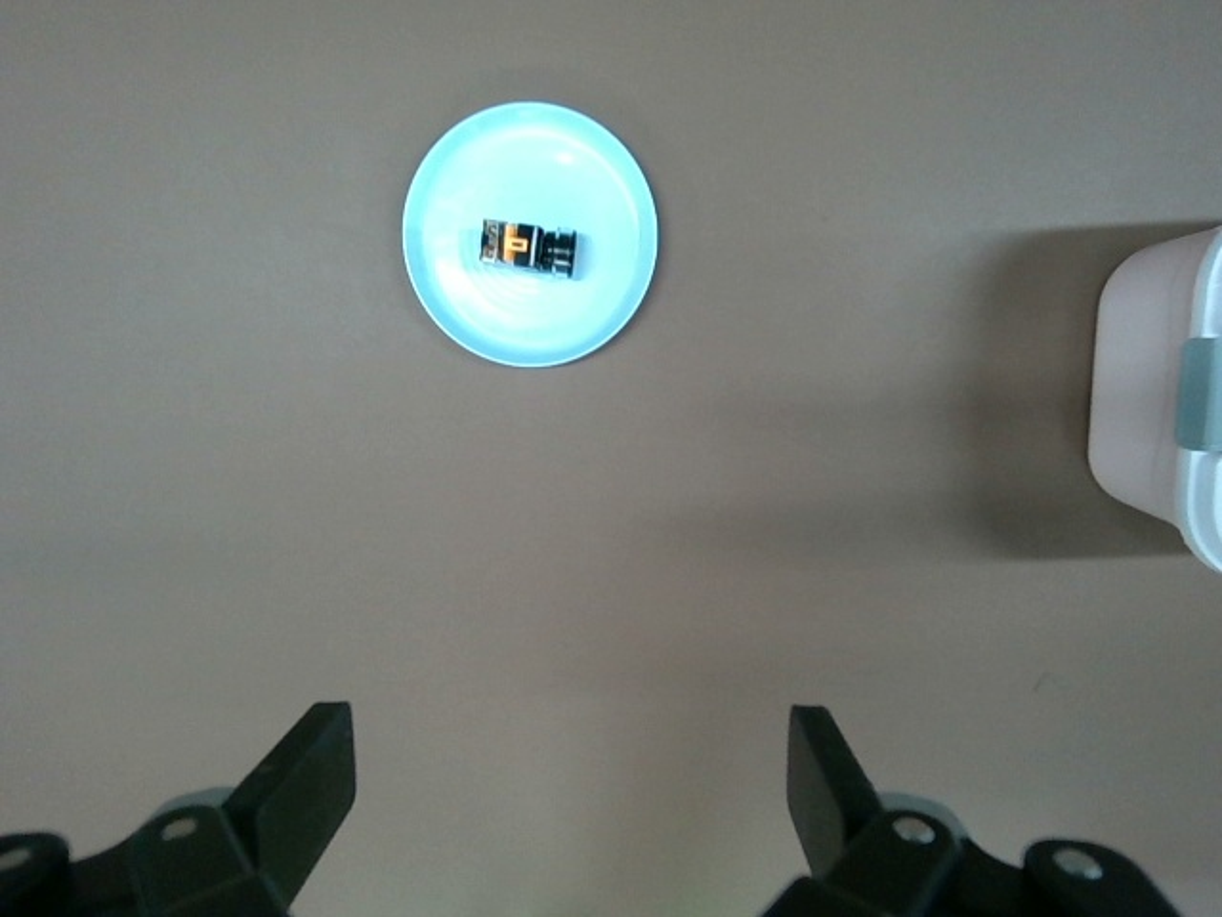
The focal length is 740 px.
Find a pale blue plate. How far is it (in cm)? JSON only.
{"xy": [573, 325], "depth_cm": 55.9}
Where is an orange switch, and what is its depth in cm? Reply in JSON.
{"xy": [533, 249], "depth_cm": 51.9}
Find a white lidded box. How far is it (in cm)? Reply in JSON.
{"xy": [1146, 383], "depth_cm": 49.0}
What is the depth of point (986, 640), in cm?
60.7
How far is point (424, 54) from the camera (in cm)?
53.1
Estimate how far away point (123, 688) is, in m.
0.61
